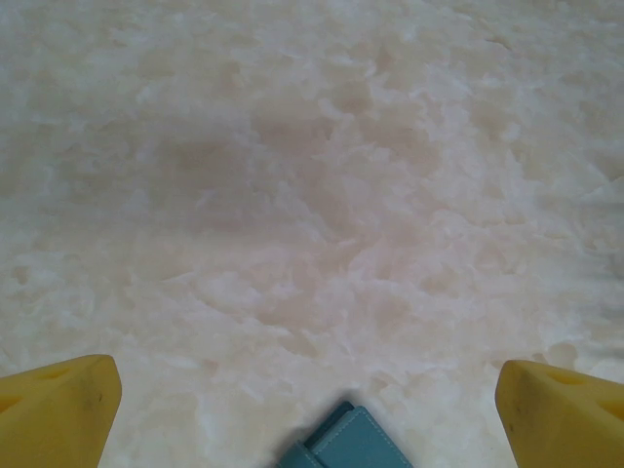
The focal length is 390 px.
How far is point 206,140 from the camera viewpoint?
0.314 metres

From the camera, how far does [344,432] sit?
0.249 meters

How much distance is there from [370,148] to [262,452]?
24.9cm

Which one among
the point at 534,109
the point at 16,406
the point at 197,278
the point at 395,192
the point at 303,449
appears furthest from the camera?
the point at 534,109

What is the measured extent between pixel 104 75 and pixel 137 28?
0.183 feet

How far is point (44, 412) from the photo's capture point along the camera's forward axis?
0.229ft

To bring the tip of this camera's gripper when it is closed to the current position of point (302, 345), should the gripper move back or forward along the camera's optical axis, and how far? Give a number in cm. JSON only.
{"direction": "forward", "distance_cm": 18.4}

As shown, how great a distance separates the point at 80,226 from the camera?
11.01 inches

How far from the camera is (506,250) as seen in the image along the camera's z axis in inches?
12.71

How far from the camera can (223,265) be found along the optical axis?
286mm

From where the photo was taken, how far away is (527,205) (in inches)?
13.34

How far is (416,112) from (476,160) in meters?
0.069

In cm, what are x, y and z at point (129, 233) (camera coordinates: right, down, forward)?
(-13.1, -0.3, 28.3)

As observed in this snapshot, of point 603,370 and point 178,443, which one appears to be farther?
point 603,370

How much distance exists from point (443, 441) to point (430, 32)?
0.369 m

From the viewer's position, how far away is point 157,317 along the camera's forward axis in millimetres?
269

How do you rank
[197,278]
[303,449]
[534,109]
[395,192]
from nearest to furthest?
[303,449] < [197,278] < [395,192] < [534,109]

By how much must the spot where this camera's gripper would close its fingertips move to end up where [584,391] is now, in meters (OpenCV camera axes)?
(0.054, -0.004, -0.020)

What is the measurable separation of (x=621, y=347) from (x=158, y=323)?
367mm

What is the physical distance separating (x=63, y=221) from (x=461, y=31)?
40.5 cm

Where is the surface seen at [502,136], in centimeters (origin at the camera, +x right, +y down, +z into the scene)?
(18.4, -9.4, 35.6)

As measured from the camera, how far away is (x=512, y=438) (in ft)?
0.294

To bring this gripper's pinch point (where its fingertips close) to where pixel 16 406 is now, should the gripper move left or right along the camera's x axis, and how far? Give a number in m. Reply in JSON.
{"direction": "left", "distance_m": 0.053}

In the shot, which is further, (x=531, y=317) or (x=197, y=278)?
(x=531, y=317)

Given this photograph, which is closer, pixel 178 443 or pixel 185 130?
pixel 178 443

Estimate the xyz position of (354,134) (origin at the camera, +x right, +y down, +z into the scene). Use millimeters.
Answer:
(43, -90, 335)

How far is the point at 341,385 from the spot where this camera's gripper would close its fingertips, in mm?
195
